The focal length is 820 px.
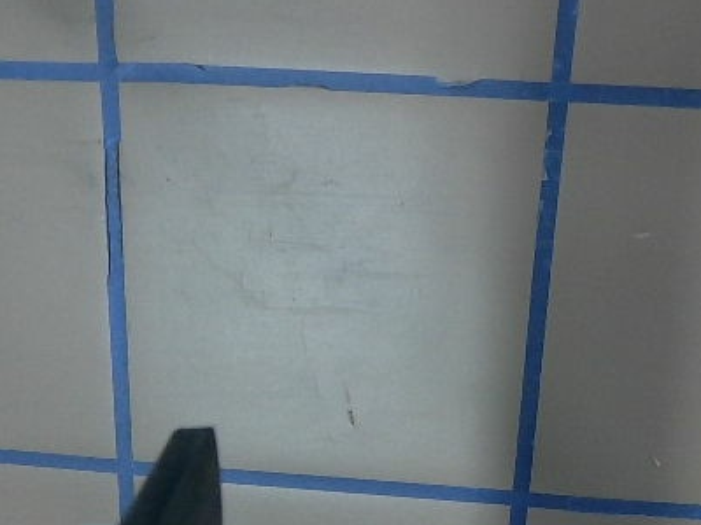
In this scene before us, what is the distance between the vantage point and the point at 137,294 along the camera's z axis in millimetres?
478

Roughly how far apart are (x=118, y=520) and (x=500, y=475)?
237 mm

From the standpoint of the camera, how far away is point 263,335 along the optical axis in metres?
0.474

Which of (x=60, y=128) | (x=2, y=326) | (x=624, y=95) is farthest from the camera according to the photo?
(x=2, y=326)

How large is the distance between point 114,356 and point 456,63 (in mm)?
258

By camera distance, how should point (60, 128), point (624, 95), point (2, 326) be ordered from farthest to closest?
1. point (2, 326)
2. point (60, 128)
3. point (624, 95)

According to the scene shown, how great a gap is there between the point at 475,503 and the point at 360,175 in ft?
0.678

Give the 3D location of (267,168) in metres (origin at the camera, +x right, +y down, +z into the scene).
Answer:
(-0.045, -0.051, 0.447)

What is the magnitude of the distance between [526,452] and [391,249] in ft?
0.471

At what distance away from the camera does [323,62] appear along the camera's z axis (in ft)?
1.401

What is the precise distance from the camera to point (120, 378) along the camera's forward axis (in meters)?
0.494

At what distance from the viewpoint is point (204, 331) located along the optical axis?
479 millimetres

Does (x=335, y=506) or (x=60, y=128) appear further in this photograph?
(x=335, y=506)

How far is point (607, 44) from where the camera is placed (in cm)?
40.5

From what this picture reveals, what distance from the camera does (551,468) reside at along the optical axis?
0.473m

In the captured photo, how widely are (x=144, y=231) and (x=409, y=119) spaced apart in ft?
0.529

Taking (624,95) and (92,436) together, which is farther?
(92,436)

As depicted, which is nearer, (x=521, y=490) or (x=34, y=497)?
(x=521, y=490)

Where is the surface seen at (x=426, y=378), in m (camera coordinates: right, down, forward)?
(0.044, 0.067, 0.468)

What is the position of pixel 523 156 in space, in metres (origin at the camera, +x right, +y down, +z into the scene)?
(0.091, -0.056, 0.426)

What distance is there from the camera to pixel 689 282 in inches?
17.01

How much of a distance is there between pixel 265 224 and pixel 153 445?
156 mm

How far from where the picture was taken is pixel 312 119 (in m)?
0.436
